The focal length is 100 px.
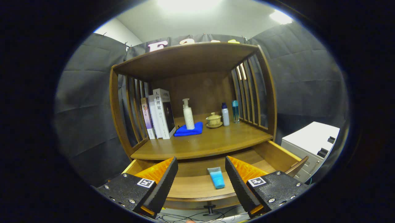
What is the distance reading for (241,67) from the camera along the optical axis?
0.44 m

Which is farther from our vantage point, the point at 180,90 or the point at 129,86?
the point at 180,90

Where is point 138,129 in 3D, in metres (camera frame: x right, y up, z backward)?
(-0.284, -0.077, -0.402)

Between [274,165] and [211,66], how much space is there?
0.57 m

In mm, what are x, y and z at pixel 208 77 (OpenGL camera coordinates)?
(51, 271, -584)

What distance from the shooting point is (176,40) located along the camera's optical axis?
36.14 inches

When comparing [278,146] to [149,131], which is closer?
[278,146]

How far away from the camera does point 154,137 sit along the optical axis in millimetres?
458

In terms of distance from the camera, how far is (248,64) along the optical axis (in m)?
0.35

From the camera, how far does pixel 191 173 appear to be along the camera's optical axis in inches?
12.40

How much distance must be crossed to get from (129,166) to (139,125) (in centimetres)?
22.4

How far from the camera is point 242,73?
45.3 centimetres

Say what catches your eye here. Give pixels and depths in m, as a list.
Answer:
- drawer [277, 156]: 0.231 m
- bench [209, 142]: 0.355 m
- blue tube [216, 177]: 0.256 m
- blue cloth [186, 132]: 0.468 m
- lidded cup [213, 120]: 0.501 m
- pump bottle [188, 114]: 0.504 m

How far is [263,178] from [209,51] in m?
0.40

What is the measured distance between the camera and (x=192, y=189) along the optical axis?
9.16 inches

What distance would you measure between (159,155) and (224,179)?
23.7 cm

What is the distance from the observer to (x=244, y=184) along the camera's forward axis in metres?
0.07

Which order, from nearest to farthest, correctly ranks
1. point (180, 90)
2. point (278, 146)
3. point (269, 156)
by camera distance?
1. point (278, 146)
2. point (269, 156)
3. point (180, 90)
